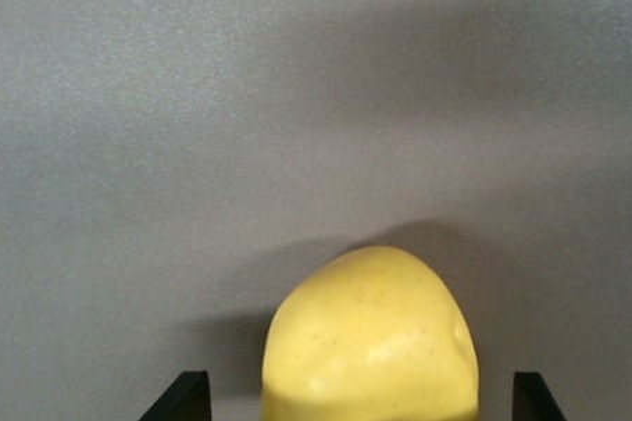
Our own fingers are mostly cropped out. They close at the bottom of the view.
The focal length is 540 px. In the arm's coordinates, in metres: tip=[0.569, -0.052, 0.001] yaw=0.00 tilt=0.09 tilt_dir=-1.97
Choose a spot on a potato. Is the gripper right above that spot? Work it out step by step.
Potato: pixel (368, 395)
Going straight down, the gripper lands at: (362, 409)
Offset right in the picture ≈ 0.006 m
Offset up in the picture ≈ 0.024 m
Picture right, in the arm's axes = (cos(yaw), sin(yaw)) = (cos(0.00), sin(0.00)) = (1.000, 0.000)
Picture up, in the arm's axes = (-sin(yaw), cos(yaw)) = (0.000, 1.000)
Move = offset right · picture right + offset up · picture up = 0.006 · (1.000, 0.000) + 0.024 · (0.000, 1.000) = (0.006, 0.024) m
Goal = tip + move = (0.569, -0.052) + (0.006, 0.024) = (0.575, -0.028) m
Distance to move = √(0.006² + 0.024²) = 0.025 m
Lined up (within 0.02 m)? 0.025 ≥ 0.02, so no
